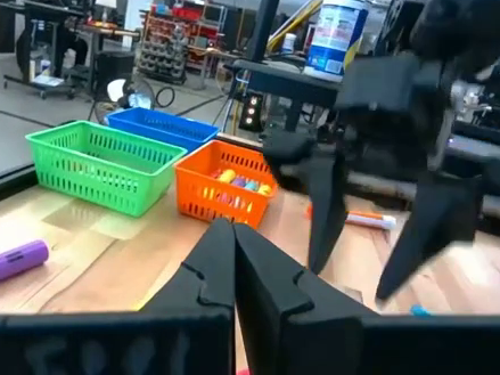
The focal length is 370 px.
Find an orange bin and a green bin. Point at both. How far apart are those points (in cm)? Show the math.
Orange bin: at (211, 198), depth ≈ 39.3 cm
Green bin: at (104, 164), depth ≈ 37.0 cm
Gap across the image ≈ 11.4 cm
Depth gap = 39.3 − 37.0 = 2.3 cm
Total distance = √(gap across the image² + depth gap²) = √(11.4² + 2.3²) = 11.6 cm
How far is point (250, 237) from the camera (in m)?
0.092
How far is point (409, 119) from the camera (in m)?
0.212
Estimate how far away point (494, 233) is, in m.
0.555
